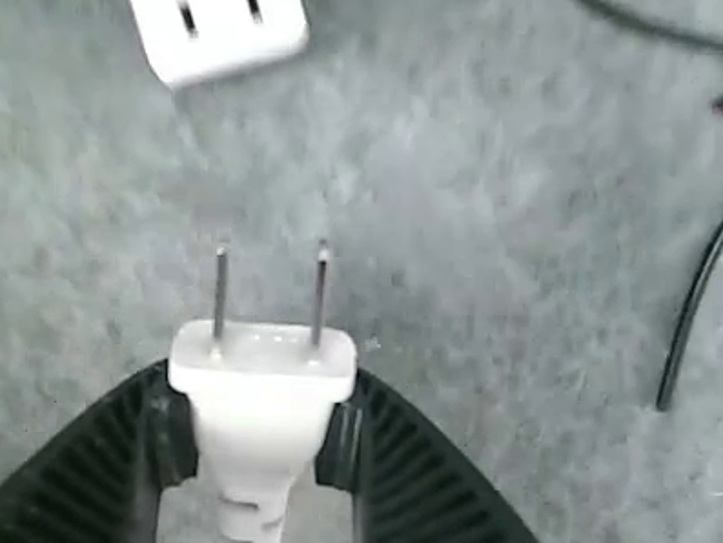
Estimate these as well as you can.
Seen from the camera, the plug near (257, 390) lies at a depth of 110 millimetres.
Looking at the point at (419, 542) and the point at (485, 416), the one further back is the point at (485, 416).
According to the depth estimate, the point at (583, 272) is 203 millimetres from the camera.
